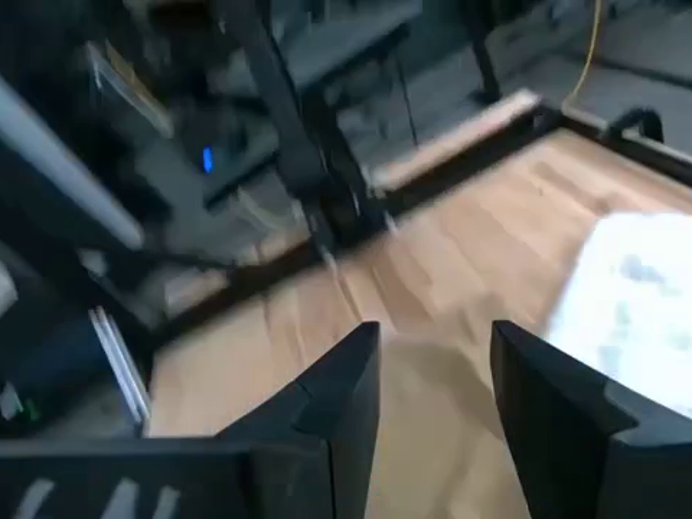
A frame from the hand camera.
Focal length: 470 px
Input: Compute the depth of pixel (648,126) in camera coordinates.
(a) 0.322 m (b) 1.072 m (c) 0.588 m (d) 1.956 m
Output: (c)
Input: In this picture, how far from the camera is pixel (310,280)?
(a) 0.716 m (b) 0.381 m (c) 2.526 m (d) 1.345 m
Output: (a)
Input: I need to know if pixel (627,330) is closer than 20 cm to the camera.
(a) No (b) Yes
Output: (a)
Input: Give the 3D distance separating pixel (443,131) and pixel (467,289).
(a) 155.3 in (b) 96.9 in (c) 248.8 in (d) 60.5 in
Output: (b)
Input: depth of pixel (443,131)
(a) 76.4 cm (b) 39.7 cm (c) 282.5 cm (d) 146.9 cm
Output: (c)
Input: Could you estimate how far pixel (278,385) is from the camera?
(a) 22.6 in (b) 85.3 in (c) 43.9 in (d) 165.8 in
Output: (a)
